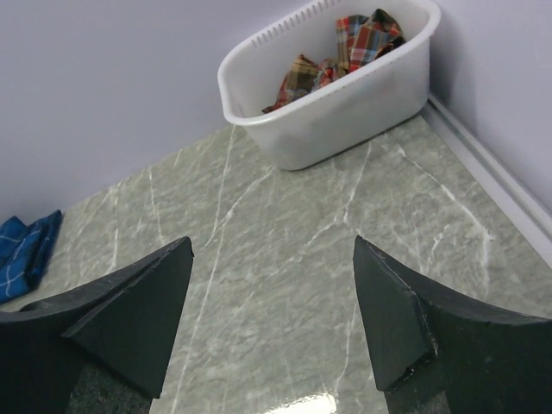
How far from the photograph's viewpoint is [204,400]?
1.412ft

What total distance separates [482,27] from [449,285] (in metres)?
0.314

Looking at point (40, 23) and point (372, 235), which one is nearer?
point (372, 235)

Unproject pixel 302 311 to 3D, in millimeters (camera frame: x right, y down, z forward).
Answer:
(26, 140, 446)

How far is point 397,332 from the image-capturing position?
0.297 feet

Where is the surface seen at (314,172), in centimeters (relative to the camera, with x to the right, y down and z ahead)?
(5.4, -5.6, 58.5)

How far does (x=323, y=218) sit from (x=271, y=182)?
14.2cm

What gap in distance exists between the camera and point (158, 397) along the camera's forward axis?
0.113m

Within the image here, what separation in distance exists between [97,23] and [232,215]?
1.377 ft

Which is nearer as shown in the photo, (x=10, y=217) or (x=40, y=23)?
(x=40, y=23)

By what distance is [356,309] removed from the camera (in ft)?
1.375

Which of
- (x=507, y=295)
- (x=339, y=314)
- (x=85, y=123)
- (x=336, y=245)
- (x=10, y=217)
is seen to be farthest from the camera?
(x=10, y=217)

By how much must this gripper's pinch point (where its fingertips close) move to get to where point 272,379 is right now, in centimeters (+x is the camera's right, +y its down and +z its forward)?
(-0.7, 19.4, 26.1)

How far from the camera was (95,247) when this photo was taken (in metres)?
0.723

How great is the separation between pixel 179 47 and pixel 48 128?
1.118 feet

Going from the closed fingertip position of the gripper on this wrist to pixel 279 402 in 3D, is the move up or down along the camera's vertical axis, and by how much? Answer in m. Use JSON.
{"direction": "down", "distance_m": 0.212}

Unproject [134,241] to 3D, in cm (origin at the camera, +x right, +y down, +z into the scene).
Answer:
(-30.0, 7.2, 68.1)

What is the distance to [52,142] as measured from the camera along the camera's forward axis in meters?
0.746

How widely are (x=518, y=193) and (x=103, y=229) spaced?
0.775m

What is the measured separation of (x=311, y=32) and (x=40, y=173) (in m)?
0.697

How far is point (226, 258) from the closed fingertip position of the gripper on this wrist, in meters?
0.421

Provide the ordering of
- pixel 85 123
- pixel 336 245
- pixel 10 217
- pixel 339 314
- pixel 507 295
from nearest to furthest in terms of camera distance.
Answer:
pixel 507 295, pixel 339 314, pixel 336 245, pixel 85 123, pixel 10 217

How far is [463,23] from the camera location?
1.448ft

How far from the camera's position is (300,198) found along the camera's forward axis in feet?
1.848

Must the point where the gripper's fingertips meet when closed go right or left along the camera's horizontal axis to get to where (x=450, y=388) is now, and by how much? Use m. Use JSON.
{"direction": "right", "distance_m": 0.038}

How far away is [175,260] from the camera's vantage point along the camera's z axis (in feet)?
0.417

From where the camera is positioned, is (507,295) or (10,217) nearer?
(507,295)
